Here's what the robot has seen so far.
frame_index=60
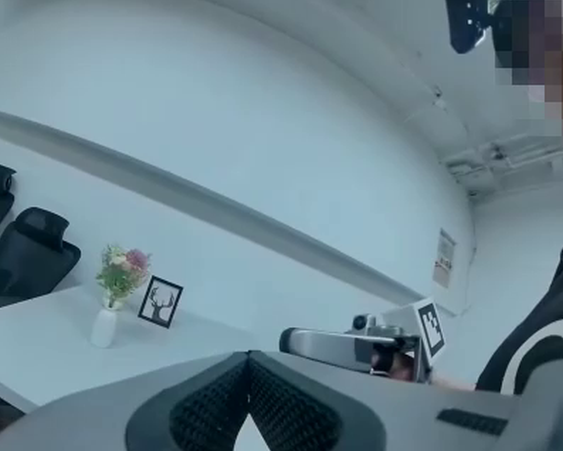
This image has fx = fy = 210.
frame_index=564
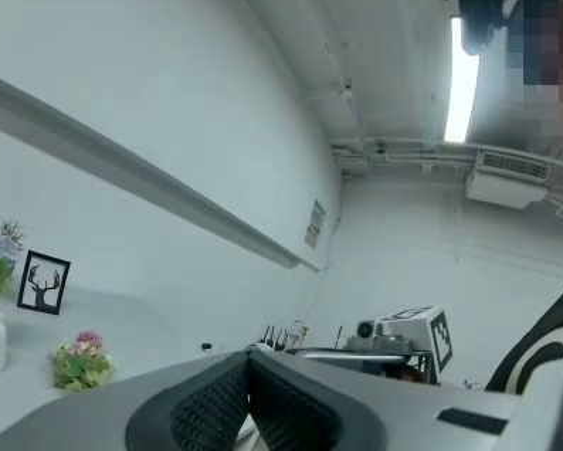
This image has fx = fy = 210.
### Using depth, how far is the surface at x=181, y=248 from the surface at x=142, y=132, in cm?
73 centimetres

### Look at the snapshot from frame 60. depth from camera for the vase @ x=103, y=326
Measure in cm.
42 centimetres

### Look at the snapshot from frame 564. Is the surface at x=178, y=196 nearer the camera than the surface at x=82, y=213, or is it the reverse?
the surface at x=82, y=213

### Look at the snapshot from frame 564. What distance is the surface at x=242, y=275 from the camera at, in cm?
181 centimetres

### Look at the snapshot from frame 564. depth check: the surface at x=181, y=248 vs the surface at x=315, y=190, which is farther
the surface at x=315, y=190

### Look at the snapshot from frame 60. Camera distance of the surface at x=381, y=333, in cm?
19 centimetres

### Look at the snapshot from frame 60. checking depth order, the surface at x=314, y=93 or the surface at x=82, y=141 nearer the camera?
the surface at x=82, y=141

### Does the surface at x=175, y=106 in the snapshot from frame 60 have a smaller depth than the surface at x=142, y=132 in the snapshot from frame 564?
no

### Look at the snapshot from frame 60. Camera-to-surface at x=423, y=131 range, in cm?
207 centimetres

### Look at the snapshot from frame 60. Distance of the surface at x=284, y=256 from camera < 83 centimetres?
no

